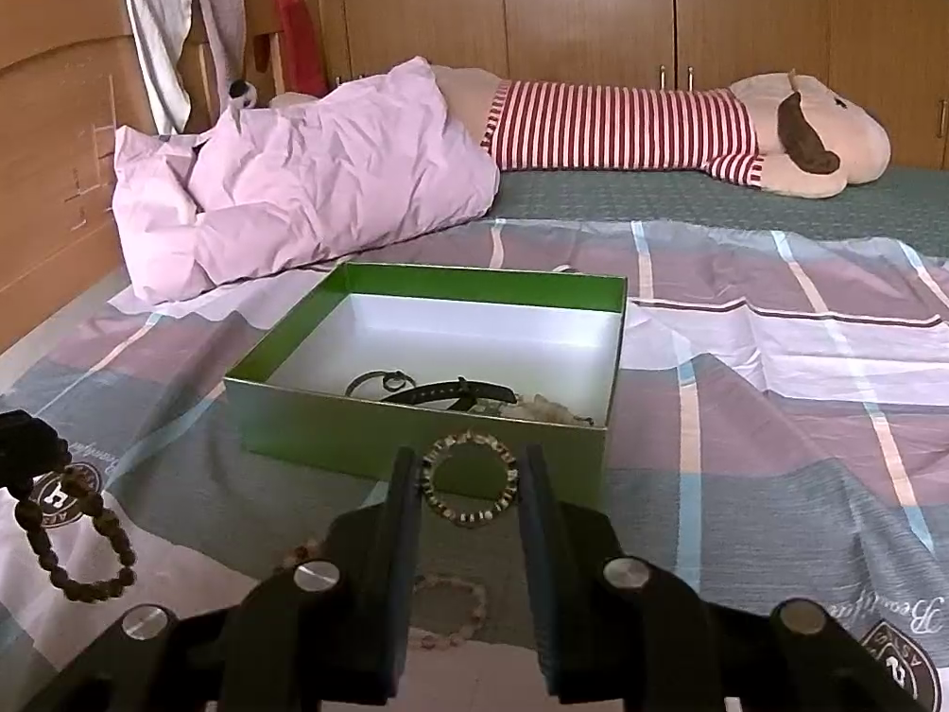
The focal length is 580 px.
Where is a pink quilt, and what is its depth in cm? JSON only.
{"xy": [358, 168], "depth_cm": 76.5}
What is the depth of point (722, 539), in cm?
32.5
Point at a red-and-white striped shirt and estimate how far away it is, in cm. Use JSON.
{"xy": [542, 126], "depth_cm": 106.4}
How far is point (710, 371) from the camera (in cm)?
45.3
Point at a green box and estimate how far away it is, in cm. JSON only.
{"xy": [547, 335], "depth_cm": 53.3}
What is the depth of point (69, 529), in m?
0.347
